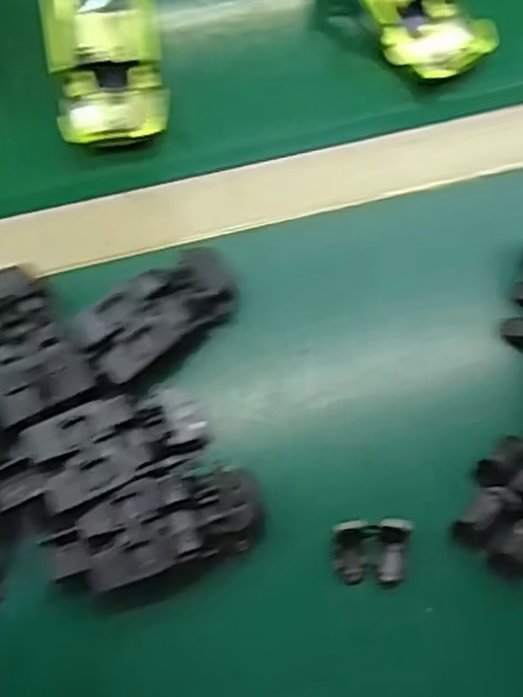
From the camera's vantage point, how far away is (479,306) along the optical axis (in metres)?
0.39

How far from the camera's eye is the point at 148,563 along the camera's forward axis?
32.3 centimetres

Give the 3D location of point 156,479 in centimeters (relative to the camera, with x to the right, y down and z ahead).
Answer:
(-4.9, 6.2, 33.9)

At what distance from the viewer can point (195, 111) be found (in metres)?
0.45

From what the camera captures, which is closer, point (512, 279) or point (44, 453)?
point (44, 453)

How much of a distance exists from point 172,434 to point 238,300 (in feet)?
0.28

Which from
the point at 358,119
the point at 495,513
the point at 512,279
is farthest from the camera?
the point at 358,119

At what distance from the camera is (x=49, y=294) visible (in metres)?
0.38

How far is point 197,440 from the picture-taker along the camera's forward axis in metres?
0.35

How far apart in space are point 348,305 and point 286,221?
0.203 ft

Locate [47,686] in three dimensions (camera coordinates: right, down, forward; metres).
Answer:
(-0.098, 0.155, 0.327)

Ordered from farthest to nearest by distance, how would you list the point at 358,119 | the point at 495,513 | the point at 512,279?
1. the point at 358,119
2. the point at 512,279
3. the point at 495,513

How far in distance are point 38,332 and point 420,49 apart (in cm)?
29.0

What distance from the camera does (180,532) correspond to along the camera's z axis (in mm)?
328

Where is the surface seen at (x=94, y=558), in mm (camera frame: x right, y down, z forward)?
(-74, 94, 323)

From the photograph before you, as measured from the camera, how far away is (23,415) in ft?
1.16

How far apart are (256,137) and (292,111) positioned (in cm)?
3.1

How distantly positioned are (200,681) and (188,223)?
0.794 feet

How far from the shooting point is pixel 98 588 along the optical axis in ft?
1.05

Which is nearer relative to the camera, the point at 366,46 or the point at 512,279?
the point at 512,279

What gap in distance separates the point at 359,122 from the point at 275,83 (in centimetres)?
5.8

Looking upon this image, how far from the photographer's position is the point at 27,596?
331 mm

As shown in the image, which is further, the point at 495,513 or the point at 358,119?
the point at 358,119
